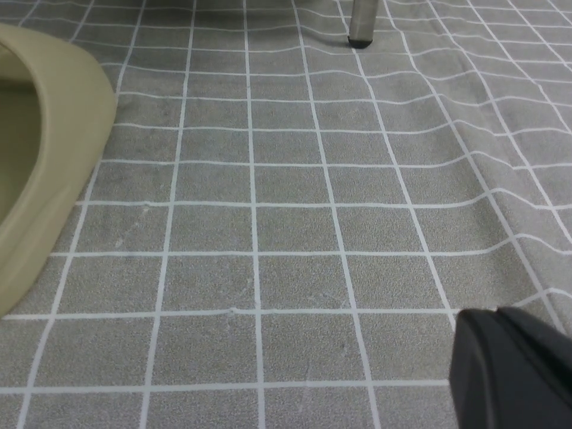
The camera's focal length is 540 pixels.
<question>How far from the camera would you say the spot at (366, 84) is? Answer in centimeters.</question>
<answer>~43.4 centimeters</answer>
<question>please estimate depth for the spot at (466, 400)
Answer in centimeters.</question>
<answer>~11.1 centimeters</answer>
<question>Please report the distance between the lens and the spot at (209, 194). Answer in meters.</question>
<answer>~0.325 meters</answer>
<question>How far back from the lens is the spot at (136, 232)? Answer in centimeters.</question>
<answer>~29.8 centimeters</answer>
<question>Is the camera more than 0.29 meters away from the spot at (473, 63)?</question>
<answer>Yes</answer>
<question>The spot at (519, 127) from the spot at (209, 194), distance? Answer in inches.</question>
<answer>~9.4 inches</answer>
